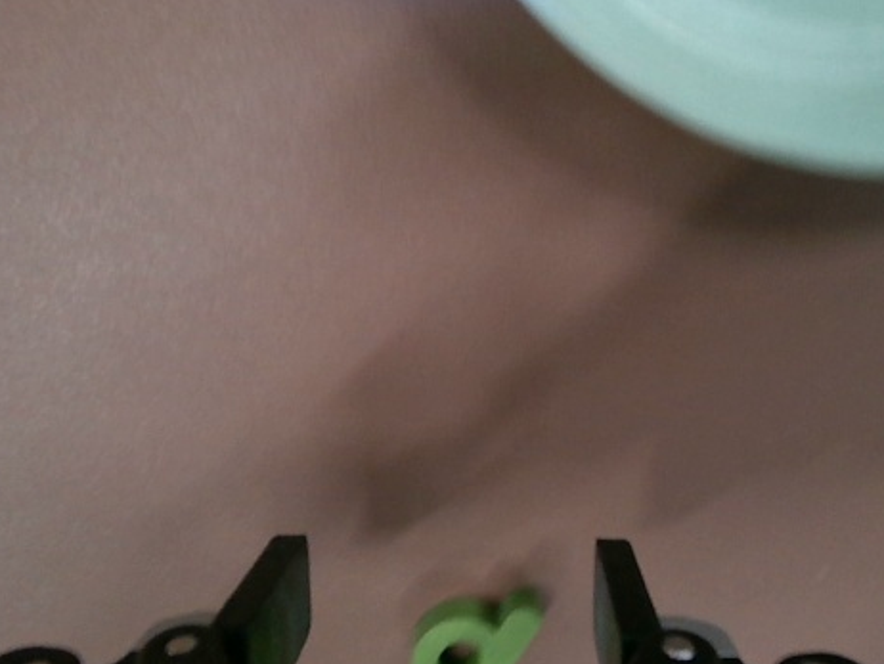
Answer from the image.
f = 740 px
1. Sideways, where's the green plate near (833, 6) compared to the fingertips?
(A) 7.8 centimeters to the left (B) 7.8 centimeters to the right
B
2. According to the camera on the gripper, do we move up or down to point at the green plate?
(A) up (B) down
A
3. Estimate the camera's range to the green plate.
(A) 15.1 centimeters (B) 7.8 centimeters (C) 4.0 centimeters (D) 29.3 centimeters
A
